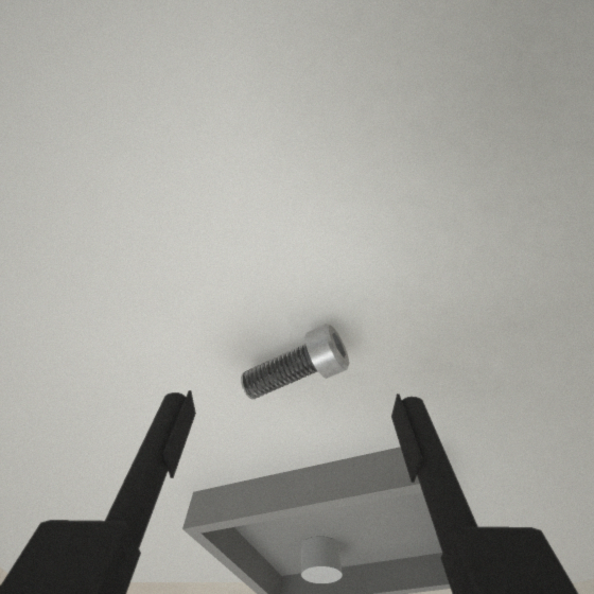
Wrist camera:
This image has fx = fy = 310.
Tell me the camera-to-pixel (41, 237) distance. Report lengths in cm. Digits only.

10.7

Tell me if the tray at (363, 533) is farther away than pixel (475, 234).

yes

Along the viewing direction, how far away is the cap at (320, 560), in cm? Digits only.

19.1

